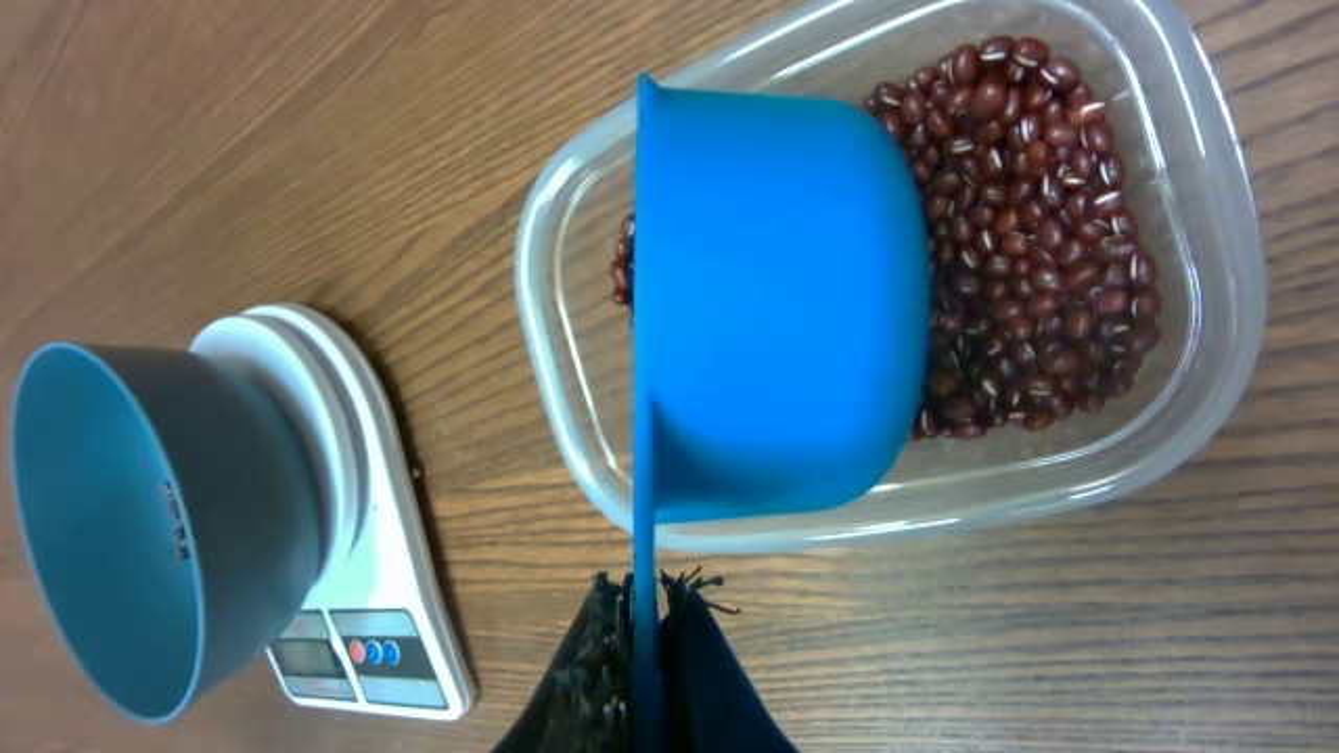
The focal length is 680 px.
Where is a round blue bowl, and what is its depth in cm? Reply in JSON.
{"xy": [151, 532], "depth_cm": 36.2}
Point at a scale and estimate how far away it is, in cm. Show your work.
Pixel: (365, 655)
Endpoints: (262, 305), (383, 715)
Apparent size = sqrt((383 - 262)**2 + (715 - 305)**2) = 427 px
Actual size ~ 22.0 cm
Distance = focal length * actual size / apparent size = 680 * 22.0 / 427 = 35.0 cm
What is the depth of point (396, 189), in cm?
31.7
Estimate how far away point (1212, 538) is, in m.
0.182
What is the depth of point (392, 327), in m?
0.330
